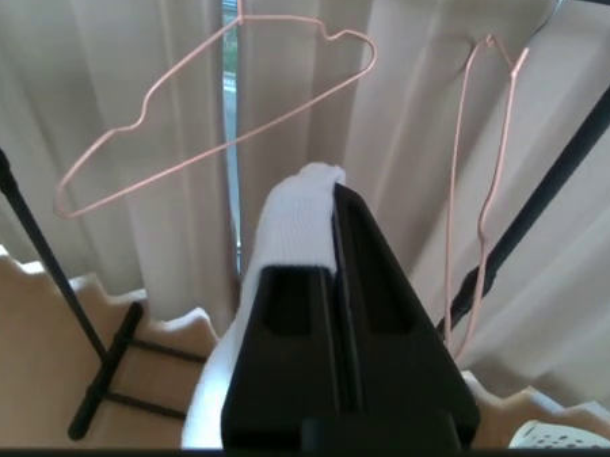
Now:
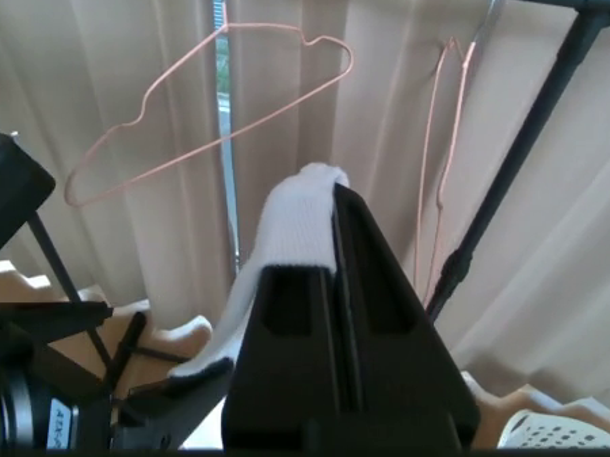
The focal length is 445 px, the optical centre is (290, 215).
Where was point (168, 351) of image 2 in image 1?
[165, 344]
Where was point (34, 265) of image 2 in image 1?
[28, 250]
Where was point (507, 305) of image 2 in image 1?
[518, 311]
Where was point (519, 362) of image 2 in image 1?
[525, 366]
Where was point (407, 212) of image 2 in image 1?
[421, 215]
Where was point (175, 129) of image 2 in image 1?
[177, 121]
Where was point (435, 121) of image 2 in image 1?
[459, 123]
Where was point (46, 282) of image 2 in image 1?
[40, 268]
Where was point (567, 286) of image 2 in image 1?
[582, 295]
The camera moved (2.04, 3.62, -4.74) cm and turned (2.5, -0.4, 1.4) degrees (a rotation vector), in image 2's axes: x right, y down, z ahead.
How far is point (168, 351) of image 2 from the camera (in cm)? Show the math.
Same point in image 1: (165, 344)
Lens distortion: small
Corrected for the turn = (165, 344) rotated by (-2.5, 0.4, -1.4) degrees = (170, 368)
Shift in y = 368 - 351 = 17 px
Pixels from centre = 368 - 215 = 153 px
Depth = (focal length * move down - pixels from centre * move ahead) / shift = (445 * 3.62 - 153 * (-4.74)) / 17 = (1610.9 - (-725.22)) / 17 = 2336.12 / 17 = 137.4 cm
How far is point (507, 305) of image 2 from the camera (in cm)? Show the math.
Same point in image 1: (518, 311)
Lens distortion: small
Corrected for the turn = (518, 311) rotated by (-2.5, 0.4, -1.4) degrees = (527, 326)
Shift in y = 326 - 305 = 21 px
Pixels from centre = 326 - 215 = 111 px
Depth = (focal length * move down - pixels from centre * move ahead) / shift = (445 * 3.62 - 111 * (-4.74)) / 21 = (1610.9 - (-526.14)) / 21 = 2137.04 / 21 = 101.8 cm
